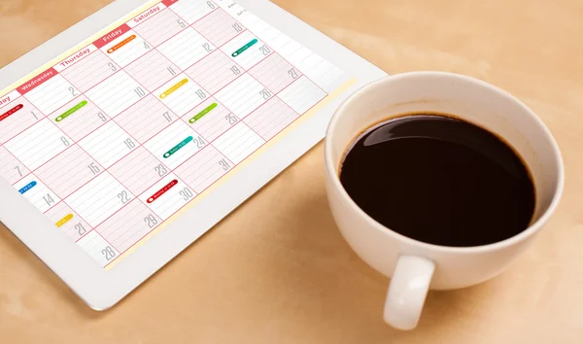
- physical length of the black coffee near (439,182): 0.09 m
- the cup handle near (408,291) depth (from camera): 0.44 m
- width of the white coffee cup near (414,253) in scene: 0.10 m
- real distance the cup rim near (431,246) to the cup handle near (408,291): 0.02 m
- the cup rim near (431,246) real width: 0.10 m
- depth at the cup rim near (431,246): 0.44 m
